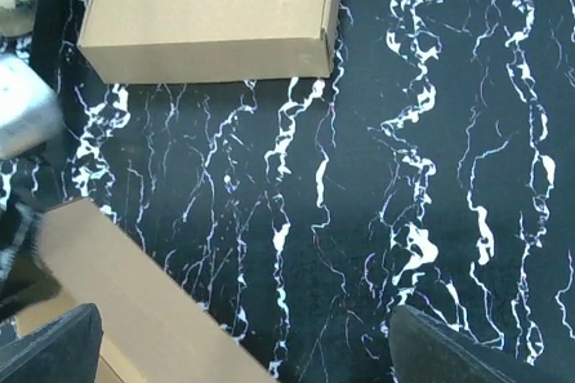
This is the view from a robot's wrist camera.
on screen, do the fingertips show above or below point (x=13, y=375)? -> above
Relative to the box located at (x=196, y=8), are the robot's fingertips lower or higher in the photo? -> lower
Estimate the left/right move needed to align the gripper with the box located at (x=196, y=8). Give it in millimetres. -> 49 left
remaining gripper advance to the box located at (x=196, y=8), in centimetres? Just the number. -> 42.4
